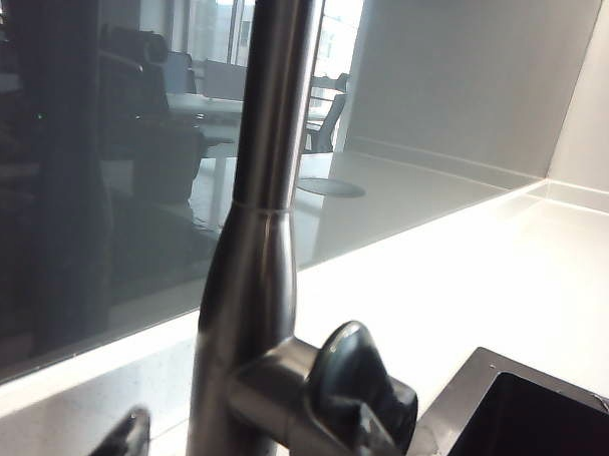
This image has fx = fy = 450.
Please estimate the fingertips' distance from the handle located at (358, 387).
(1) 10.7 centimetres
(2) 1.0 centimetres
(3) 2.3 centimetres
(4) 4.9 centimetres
4
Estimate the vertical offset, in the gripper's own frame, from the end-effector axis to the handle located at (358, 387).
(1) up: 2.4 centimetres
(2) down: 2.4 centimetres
2
